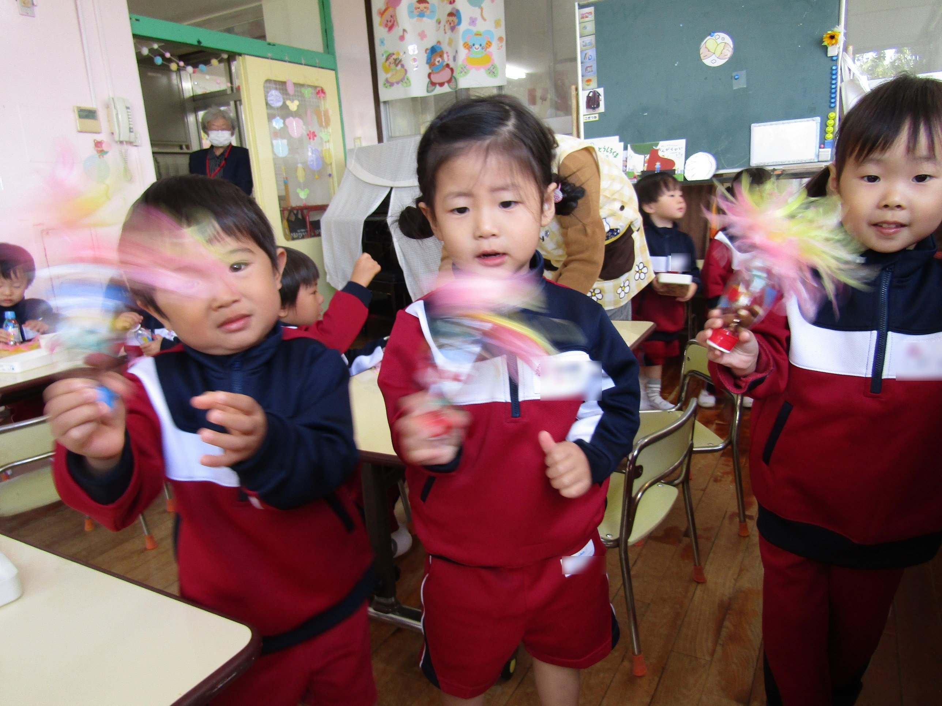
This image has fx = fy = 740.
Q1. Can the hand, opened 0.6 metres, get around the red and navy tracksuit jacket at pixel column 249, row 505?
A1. yes

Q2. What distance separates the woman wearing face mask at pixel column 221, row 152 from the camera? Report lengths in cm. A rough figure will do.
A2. 386 centimetres

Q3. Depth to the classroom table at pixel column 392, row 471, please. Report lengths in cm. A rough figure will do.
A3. 175 centimetres

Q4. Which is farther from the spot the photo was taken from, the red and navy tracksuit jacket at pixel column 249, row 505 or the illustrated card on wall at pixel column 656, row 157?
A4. the illustrated card on wall

